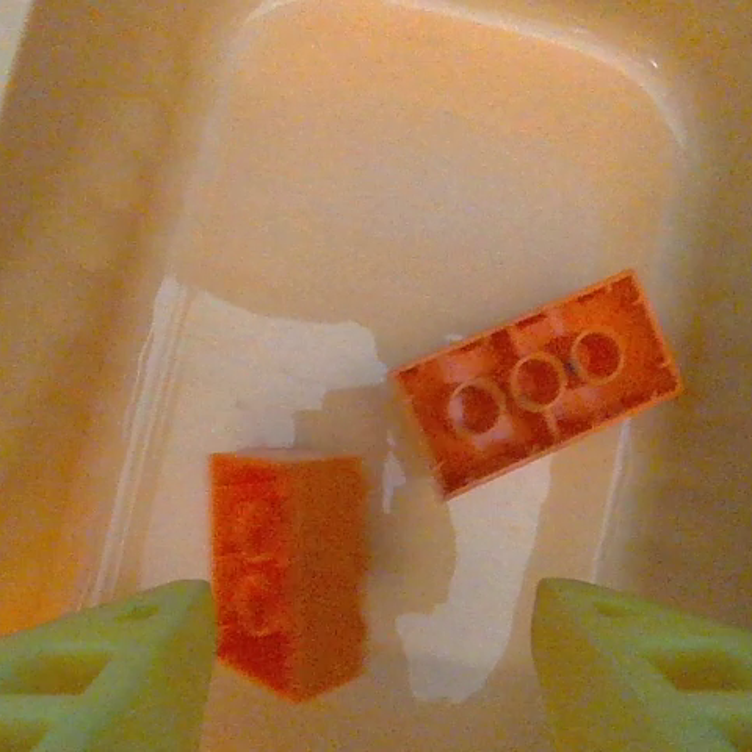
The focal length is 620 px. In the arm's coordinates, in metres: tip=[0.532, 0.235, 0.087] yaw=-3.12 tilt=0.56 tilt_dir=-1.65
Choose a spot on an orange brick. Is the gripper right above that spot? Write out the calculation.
Orange brick: at (290, 560)
Where the gripper would land: (360, 561)
Gap right in the image ≈ -0.014 m
Gap up in the image ≈ 0.003 m
Image right, in the arm's axes = (cos(yaw), sin(yaw)) = (cos(-3.12), sin(-3.12)) = (-1.000, -0.022)
Image up, in the arm's axes = (-sin(yaw), cos(yaw)) = (0.022, -1.000)
Move = gap right × image right + gap up × image up = -0.014 × (-1.000, -0.022) + 0.003 × (0.022, -1.000) = (0.014, -0.003) m
Goal = tip + move = (0.532, 0.235) + (0.014, -0.003) = (0.546, 0.232) m
Length of the move = √(0.014² + (-0.003)²) = 0.014 m
Lined up (within 0.02 m)? 0.014 < 0.02, so yes
